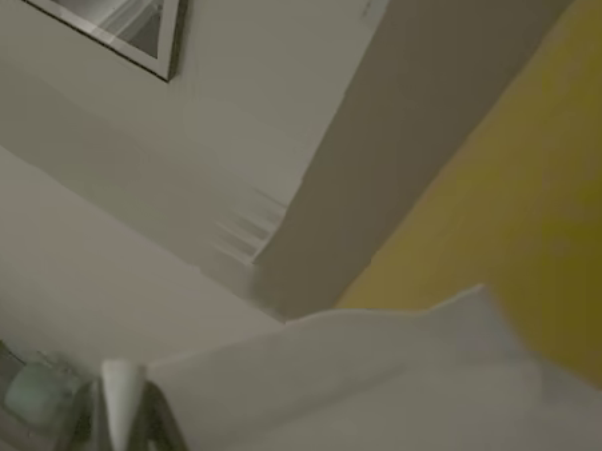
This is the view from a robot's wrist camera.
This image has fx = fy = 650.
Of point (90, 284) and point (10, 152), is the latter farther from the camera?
no
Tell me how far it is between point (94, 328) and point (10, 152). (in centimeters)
92 centimetres
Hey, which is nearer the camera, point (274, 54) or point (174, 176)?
point (274, 54)
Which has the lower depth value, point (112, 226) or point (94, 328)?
point (112, 226)
